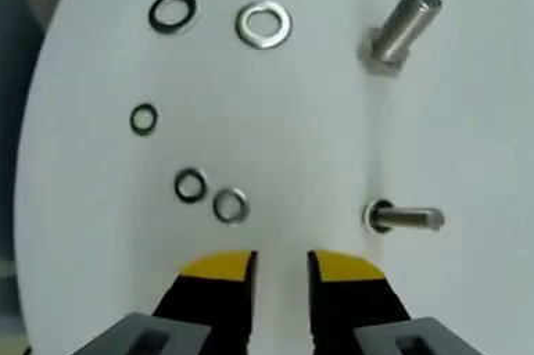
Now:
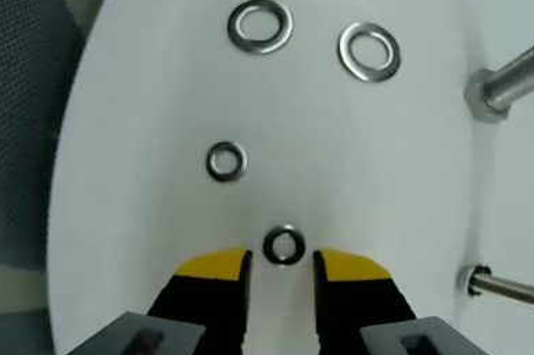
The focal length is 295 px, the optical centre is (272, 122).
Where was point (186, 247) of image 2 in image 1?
[118, 192]
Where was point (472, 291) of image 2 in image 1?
[380, 227]
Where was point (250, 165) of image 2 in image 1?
[164, 121]
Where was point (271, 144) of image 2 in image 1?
[180, 103]
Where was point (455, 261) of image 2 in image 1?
[358, 201]
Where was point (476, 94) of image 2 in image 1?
[367, 51]
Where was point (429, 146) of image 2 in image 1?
[319, 97]
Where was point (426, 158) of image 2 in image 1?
[317, 108]
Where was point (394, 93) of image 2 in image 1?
[289, 56]
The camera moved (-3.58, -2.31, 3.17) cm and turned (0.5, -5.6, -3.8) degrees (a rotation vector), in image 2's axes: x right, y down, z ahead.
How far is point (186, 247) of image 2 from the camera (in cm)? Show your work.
Same point in image 1: (118, 192)
Lens distortion: too large to triangulate
Depth ≈ 12.7 cm
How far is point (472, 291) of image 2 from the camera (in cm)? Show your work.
Same point in image 1: (380, 227)
Lens distortion: too large to triangulate
Depth ≈ 11.2 cm
